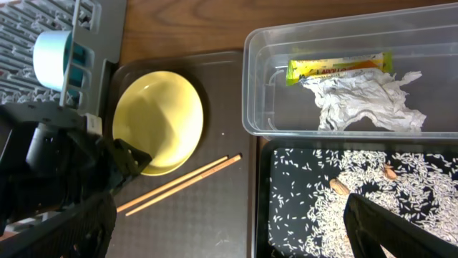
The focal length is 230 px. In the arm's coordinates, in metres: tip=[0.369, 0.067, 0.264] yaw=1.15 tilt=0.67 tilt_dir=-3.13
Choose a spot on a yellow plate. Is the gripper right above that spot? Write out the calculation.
Yellow plate: at (158, 120)
Spot straight below the gripper: (284, 181)
Error right in the image ≈ -0.219 m
Error up in the image ≈ 0.103 m
Image right, in the arm's axes = (cos(yaw), sin(yaw)) = (cos(1.15), sin(1.15)) = (0.408, 0.913)
Image up, in the arm's axes = (-sin(yaw), cos(yaw)) = (-0.913, 0.408)
Move = error right · image right + error up · image up = -0.219 · (0.408, 0.913) + 0.103 · (-0.913, 0.408) = (-0.183, -0.158) m
Target = tip + move = (0.369, 0.067) + (-0.183, -0.158) = (0.186, -0.091) m
Distance to move = √((-0.183)² + (-0.158)²) = 0.242 m
Lined up (within 0.02 m)? 0.242 ≥ 0.02, so no
